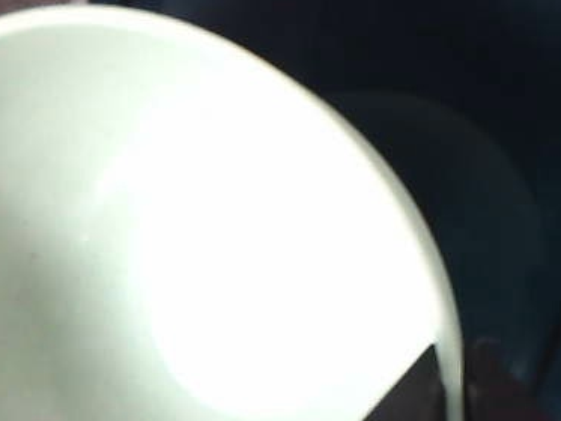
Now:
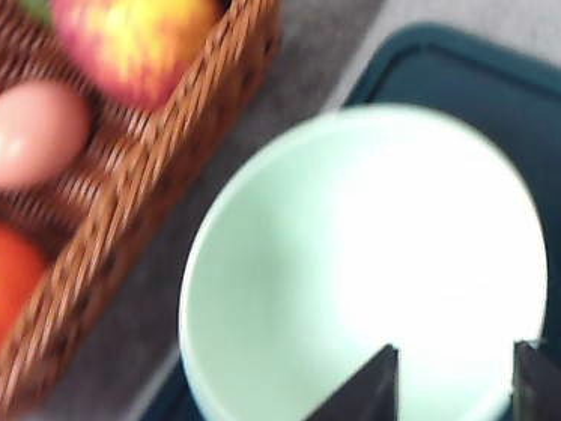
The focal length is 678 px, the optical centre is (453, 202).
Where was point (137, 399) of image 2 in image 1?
out of view
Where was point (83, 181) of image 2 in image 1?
out of view
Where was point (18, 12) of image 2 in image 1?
out of view
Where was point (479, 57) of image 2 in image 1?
out of view
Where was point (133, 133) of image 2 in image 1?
out of view
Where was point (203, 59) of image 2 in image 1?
out of view
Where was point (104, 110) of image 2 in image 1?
out of view
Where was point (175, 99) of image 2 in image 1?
out of view
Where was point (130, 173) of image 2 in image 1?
out of view
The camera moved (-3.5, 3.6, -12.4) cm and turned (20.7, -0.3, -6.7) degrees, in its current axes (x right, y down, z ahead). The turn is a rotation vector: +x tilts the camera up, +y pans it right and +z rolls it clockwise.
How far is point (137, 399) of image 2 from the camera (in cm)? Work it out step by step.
Match in image 1: out of view, so can't triangulate
Estimated depth ≈ 30.5 cm
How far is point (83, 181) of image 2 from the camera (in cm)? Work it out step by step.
Match in image 1: out of view, so can't triangulate
Estimated depth ≈ 33.9 cm
